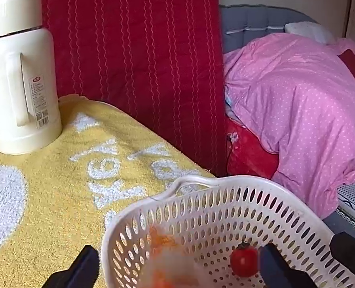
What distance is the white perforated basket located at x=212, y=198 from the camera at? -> 198 millimetres
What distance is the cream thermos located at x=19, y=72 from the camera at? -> 243 millimetres
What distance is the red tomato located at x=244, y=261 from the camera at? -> 186 millimetres
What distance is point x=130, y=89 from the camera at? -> 920 millimetres
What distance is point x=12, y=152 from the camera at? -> 317 millimetres
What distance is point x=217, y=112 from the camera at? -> 1190 millimetres
